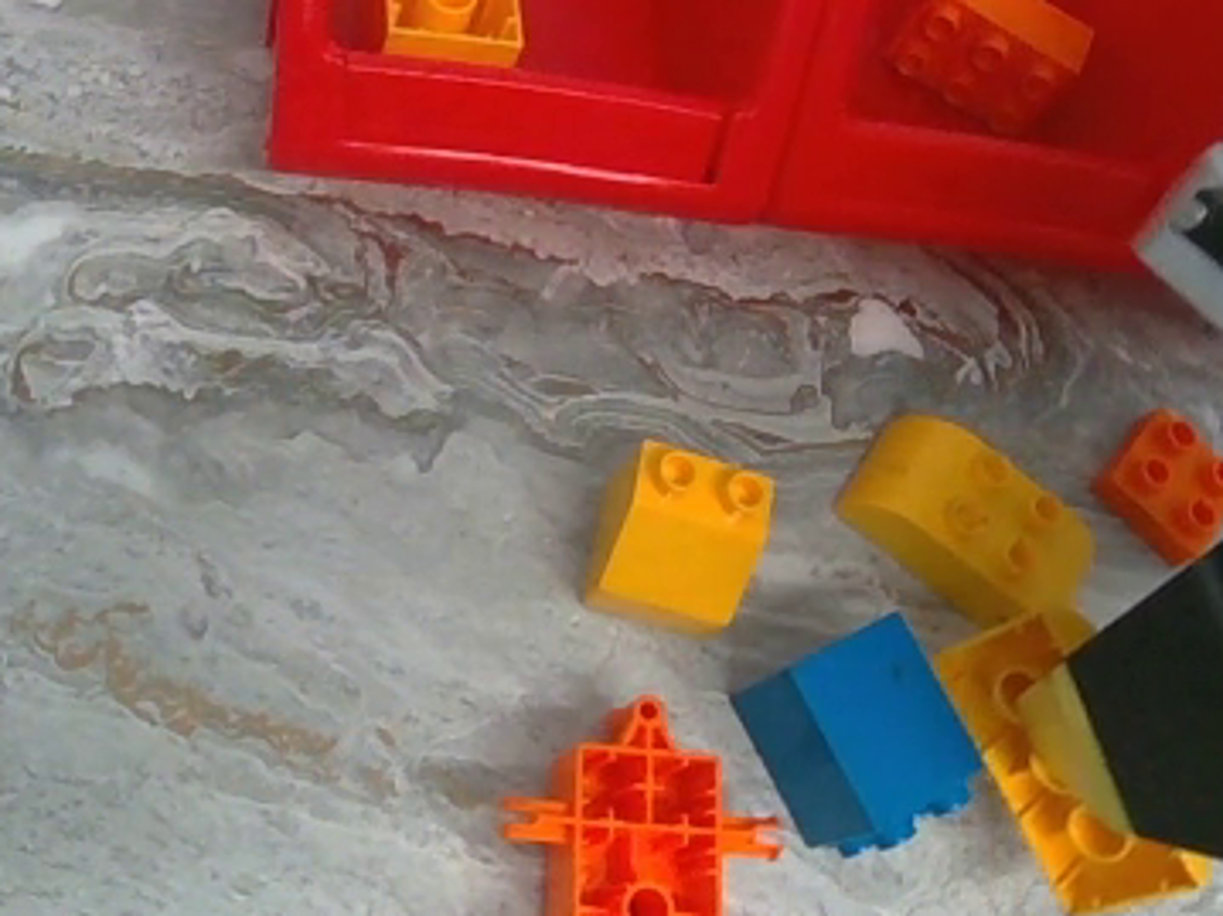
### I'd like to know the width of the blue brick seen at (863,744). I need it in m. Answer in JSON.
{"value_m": 0.042}

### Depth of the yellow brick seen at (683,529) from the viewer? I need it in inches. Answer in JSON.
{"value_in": 11.5}

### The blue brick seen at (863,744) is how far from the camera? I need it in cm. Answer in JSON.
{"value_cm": 28.1}

